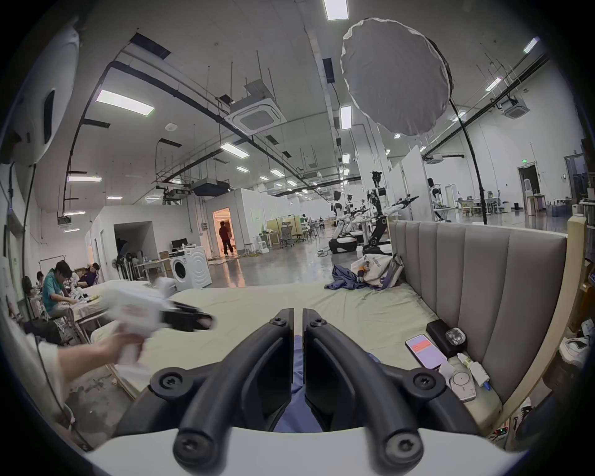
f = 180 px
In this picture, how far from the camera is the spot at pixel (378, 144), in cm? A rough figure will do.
542
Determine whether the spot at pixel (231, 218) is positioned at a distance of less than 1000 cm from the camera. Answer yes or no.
Yes.
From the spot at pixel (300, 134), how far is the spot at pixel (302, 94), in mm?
2512
